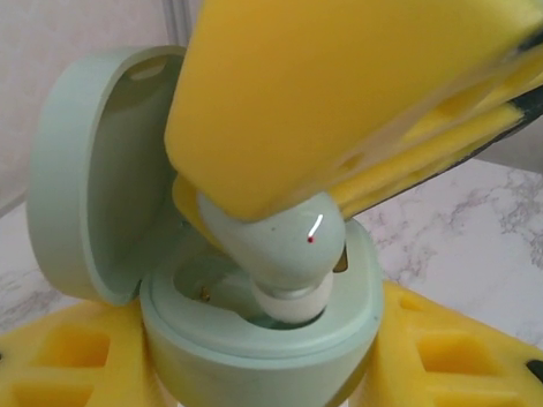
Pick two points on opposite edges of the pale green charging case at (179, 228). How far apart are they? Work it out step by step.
Physical span ≈ 5.8 cm
Edge pixels: (49, 99), (348, 395)
Span in the image = √((348 − 49)² + (395 − 99)²) = 421 px
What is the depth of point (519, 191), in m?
0.570
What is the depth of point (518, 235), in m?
0.508
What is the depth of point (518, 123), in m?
0.085
